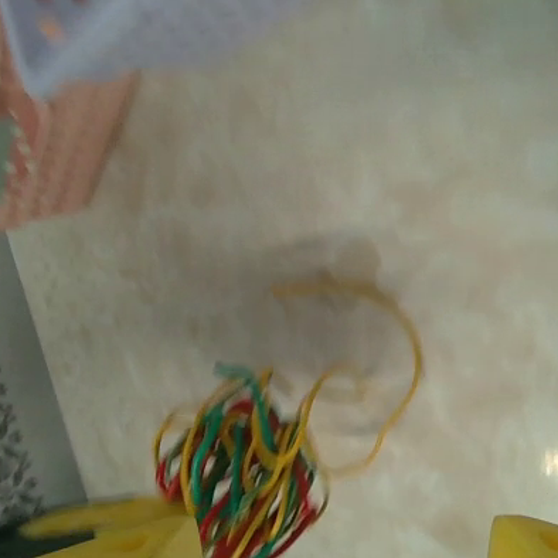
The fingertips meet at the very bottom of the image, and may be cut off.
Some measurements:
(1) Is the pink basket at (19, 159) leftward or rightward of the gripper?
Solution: My answer: left.
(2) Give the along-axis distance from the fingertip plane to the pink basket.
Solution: Approx. 25.3 cm.
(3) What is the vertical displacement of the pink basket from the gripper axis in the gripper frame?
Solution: Estimate: 2.5 cm up.
